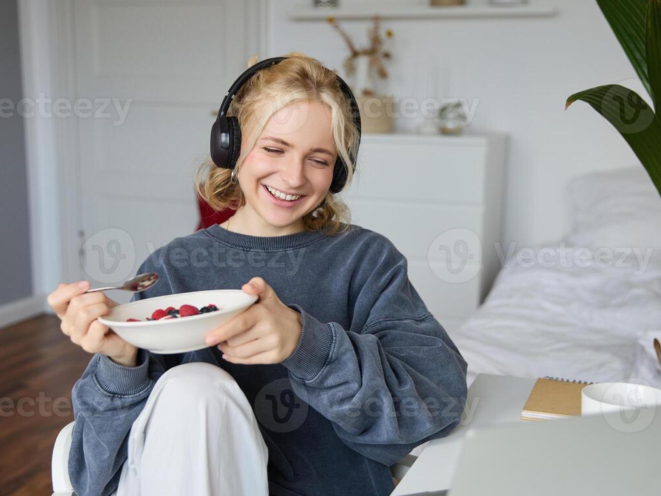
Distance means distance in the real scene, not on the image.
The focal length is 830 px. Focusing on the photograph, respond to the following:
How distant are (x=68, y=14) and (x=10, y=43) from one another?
1.08ft

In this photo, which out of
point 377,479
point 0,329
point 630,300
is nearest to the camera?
point 377,479

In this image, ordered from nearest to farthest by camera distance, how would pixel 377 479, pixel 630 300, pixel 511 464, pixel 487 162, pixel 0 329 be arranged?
pixel 511 464 → pixel 377 479 → pixel 630 300 → pixel 487 162 → pixel 0 329

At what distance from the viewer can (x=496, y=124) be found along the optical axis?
11.9 ft

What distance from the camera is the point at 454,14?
3487 millimetres

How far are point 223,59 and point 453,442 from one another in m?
3.18

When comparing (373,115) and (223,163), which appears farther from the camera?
(373,115)

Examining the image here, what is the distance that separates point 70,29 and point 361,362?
3552 mm

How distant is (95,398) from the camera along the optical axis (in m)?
0.96

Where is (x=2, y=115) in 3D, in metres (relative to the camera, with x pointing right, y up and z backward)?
(-1.52, 0.61, -3.84)

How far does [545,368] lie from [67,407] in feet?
5.51

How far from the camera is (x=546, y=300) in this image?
8.44 ft

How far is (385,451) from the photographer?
1.02 meters

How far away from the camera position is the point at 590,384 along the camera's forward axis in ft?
3.38

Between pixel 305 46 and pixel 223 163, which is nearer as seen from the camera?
pixel 223 163

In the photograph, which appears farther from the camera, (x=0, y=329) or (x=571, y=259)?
(x=0, y=329)

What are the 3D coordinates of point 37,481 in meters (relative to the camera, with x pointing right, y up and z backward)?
(-0.83, -0.66, -2.31)

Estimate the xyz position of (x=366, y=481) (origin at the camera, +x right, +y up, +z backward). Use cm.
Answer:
(5, -32, -112)

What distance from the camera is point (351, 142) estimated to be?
125 cm

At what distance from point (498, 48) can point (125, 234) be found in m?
2.02

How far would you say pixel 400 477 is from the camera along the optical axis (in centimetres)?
111

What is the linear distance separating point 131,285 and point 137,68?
3.18 meters

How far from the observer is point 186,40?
155 inches
